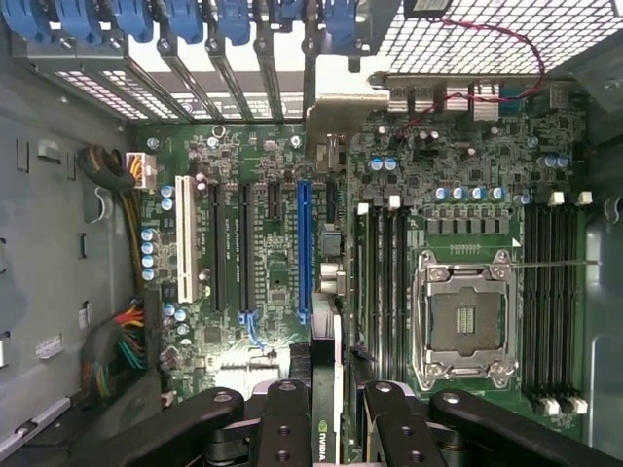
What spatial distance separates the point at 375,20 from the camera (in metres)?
0.168

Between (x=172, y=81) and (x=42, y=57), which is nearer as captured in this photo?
(x=42, y=57)

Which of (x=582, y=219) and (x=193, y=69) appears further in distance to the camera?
(x=582, y=219)

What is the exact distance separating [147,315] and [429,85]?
0.783ft

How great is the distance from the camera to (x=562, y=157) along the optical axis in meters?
0.268

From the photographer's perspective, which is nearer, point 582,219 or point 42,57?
point 42,57

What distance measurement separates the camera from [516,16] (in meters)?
0.164

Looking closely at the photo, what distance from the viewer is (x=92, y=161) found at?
0.205 metres

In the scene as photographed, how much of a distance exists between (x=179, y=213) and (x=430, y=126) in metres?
0.185

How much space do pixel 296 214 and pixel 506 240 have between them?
153mm

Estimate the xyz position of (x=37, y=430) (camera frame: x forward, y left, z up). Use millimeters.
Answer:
(167, 121, -85)

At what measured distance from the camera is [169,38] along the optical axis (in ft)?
0.518

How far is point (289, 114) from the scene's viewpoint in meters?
0.254

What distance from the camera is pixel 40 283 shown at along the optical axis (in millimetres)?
177

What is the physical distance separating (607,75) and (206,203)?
252 millimetres

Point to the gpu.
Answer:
(323, 441)

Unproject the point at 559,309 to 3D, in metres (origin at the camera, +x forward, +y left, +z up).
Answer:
(0.276, -0.181, -0.052)

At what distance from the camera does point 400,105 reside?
0.255 m
